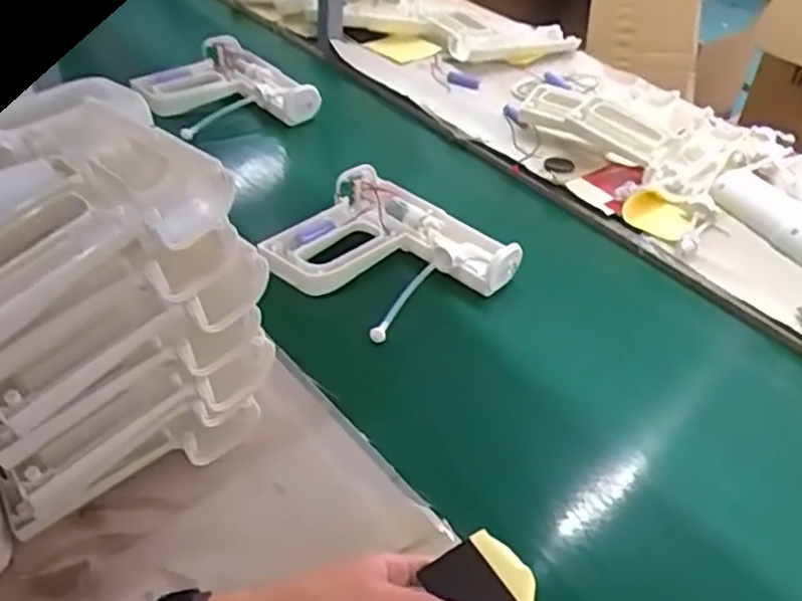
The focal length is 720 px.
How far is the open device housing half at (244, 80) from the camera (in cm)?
96.0
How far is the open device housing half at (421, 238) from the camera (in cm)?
72.6
